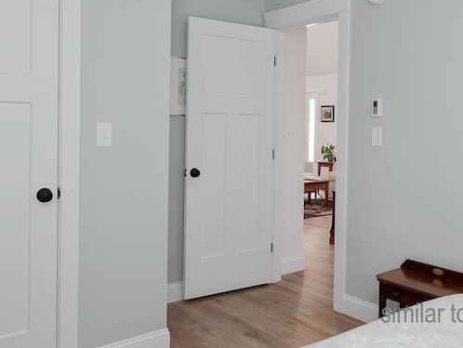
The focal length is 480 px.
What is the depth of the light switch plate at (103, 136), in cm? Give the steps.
Edges: (104, 122), (104, 147)
Actual size: about 13.3 cm
Apparent size = 147 - 122 = 25 px
Depth = focal length * actual size / apparent size = 480 * 13.3 / 25 = 255.4 cm
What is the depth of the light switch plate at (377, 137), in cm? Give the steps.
Edges: (377, 126), (376, 146)
Actual size: about 13.2 cm
Apparent size = sqrt((377 - 376)^2 + (146 - 126)^2) = 20 px
Depth = focal length * actual size / apparent size = 480 * 13.2 / 20 = 316.8 cm
